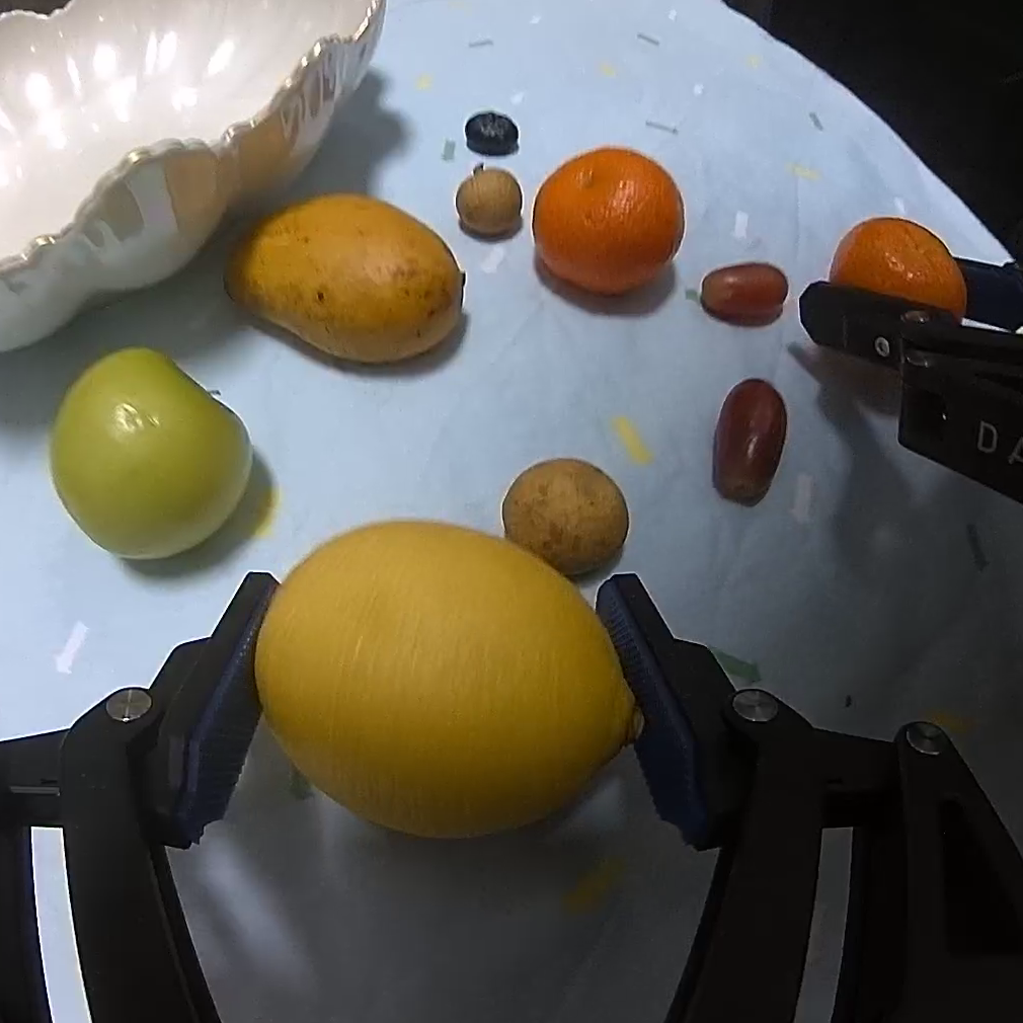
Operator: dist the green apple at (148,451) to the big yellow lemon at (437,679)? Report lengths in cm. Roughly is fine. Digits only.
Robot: 8
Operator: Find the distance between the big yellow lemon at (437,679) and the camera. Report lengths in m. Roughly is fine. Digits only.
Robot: 0.07
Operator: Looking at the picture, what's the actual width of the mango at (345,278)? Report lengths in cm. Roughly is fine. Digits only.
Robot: 5
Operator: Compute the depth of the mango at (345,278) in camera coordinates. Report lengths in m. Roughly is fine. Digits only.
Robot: 0.15
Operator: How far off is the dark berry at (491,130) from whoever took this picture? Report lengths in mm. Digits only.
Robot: 228
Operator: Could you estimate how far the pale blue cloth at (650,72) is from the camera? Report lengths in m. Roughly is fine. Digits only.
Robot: 0.27
